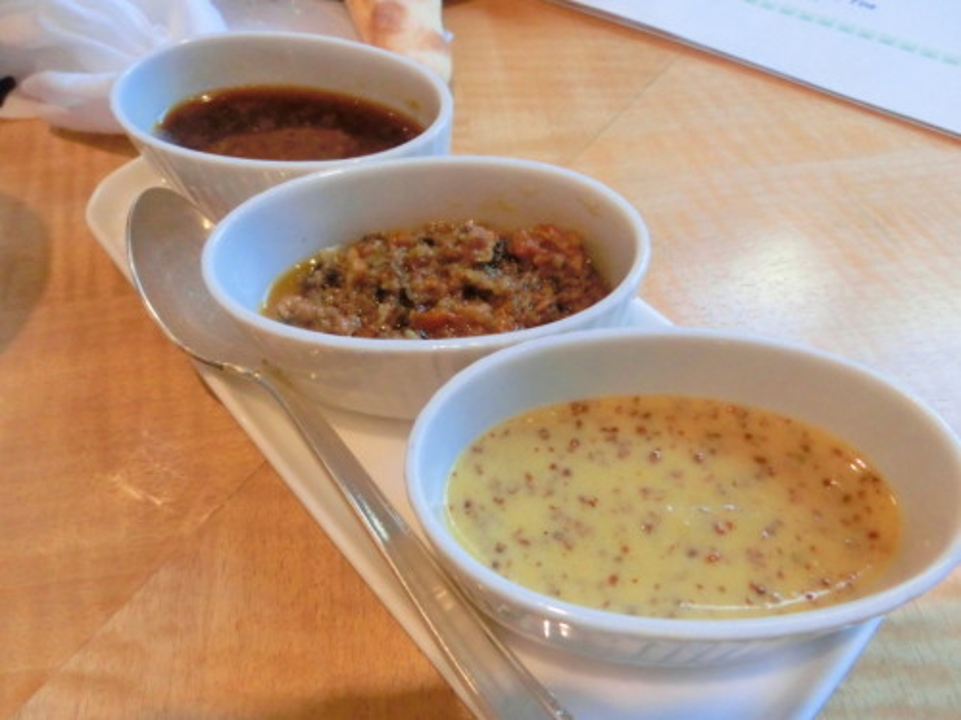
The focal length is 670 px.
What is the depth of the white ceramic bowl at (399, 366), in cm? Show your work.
Endpoints: (268, 361), (622, 197)
Real size ≈ 11.0 cm
Size in the image = √((622 − 268)² + (361 − 197)²) = 390 px
Distance from the camera = focal length × real size / size in the image = 670 × 11.0 / 390 = 18.9 cm
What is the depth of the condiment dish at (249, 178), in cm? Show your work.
Endpoints: (139, 153), (427, 71)
Real size ≈ 10.3 cm
Size in the image = √((427 − 139)² + (153 − 71)²) = 299 px
Distance from the camera = focal length × real size / size in the image = 670 × 10.3 / 299 = 23.1 cm
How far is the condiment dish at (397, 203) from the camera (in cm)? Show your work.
Endpoints: (269, 358), (622, 197)
Real size ≈ 11.0 cm
Size in the image = √((622 − 269)² + (358 − 197)²) = 388 px
Distance from the camera = focal length × real size / size in the image = 670 × 11.0 / 388 = 19.0 cm
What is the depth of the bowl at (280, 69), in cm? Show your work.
Endpoints: (138, 151), (425, 69)
Real size ≈ 10.2 cm
Size in the image = √((425 − 138)² + (151 − 69)²) = 298 px
Distance from the camera = focal length × real size / size in the image = 670 × 10.2 / 298 = 22.9 cm
